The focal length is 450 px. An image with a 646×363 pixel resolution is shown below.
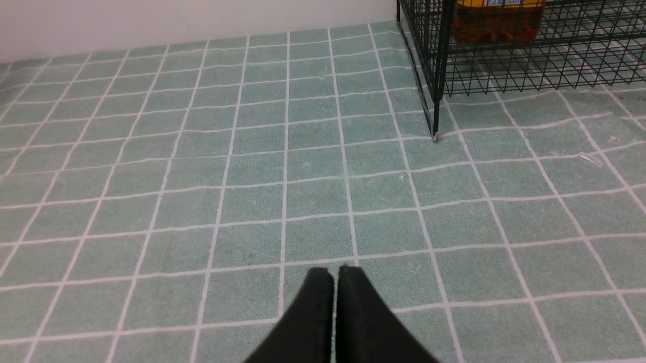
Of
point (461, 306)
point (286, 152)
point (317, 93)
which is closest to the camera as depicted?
point (461, 306)

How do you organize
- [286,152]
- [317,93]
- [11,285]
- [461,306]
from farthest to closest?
1. [317,93]
2. [286,152]
3. [11,285]
4. [461,306]

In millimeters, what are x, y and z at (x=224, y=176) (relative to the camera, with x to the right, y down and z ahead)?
(-79, -9, 360)

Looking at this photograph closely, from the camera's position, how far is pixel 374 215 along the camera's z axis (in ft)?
1.039

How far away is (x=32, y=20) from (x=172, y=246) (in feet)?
1.274

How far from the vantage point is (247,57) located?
51.1cm

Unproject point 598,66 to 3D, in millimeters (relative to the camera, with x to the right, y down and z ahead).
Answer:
(260, -115, 435)

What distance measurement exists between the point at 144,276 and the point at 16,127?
0.839 feet

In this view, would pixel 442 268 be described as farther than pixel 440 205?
No

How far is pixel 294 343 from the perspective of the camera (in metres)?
0.078

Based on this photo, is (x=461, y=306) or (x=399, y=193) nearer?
(x=461, y=306)

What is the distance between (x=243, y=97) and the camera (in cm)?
44.8

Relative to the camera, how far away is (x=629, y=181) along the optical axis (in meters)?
0.323

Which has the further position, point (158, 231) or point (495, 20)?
point (495, 20)

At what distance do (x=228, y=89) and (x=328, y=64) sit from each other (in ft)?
0.357

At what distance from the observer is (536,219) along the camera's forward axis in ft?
0.997

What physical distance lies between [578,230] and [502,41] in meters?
0.187

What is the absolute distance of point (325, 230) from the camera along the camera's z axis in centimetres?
30.9

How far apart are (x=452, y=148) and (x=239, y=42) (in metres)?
0.304

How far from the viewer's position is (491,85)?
424 millimetres

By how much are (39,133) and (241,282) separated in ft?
0.916

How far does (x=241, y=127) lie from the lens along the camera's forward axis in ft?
1.341

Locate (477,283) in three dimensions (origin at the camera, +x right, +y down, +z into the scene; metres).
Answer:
(0.090, 0.057, 0.270)
